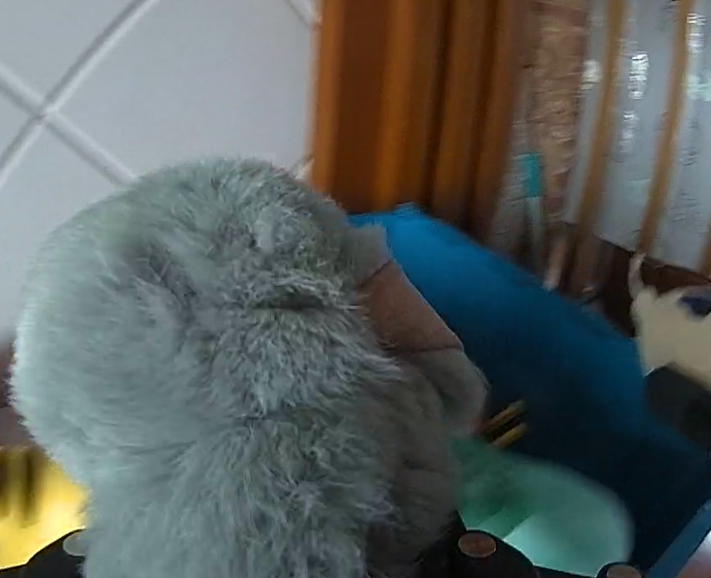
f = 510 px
the fluffy grey-blue plush toy at (x=226, y=445) camera depth = 2.8 in
measured depth of point (x=258, y=85) = 31.5 in
measured depth of point (x=449, y=320) = 26.1 in
